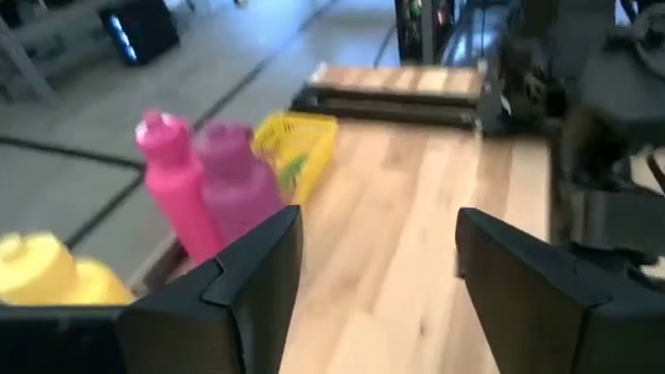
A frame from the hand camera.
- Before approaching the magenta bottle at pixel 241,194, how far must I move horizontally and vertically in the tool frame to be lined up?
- 10.9 centimeters left / 10.6 centimeters down.
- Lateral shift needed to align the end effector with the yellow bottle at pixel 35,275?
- 22.1 centimeters left.
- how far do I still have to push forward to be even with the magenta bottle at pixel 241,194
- 23.8 centimeters.
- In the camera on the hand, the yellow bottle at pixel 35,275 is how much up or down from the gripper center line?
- 11.3 centimeters down.
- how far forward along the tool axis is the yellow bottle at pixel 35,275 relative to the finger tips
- 12.6 centimeters.
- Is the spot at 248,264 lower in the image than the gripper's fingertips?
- Yes.
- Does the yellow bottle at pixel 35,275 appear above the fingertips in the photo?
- No.
